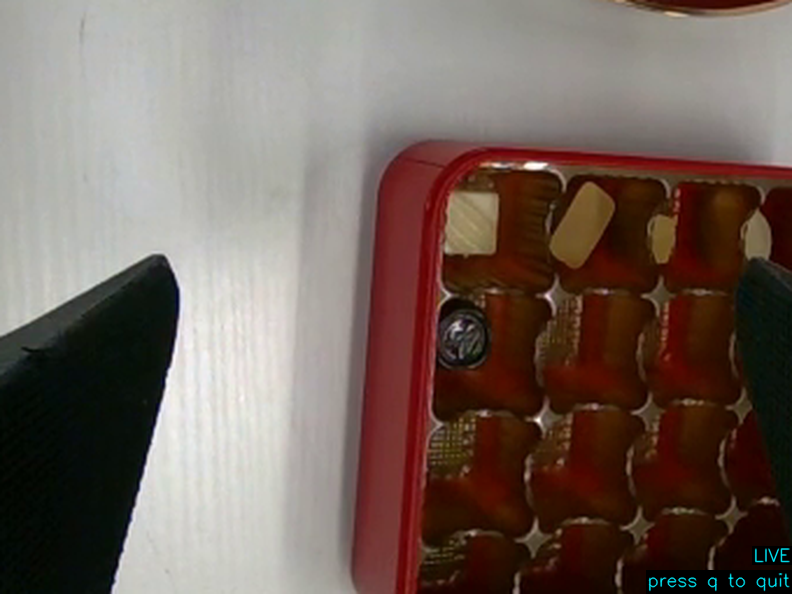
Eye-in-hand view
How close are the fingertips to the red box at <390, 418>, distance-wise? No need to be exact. around 18 centimetres
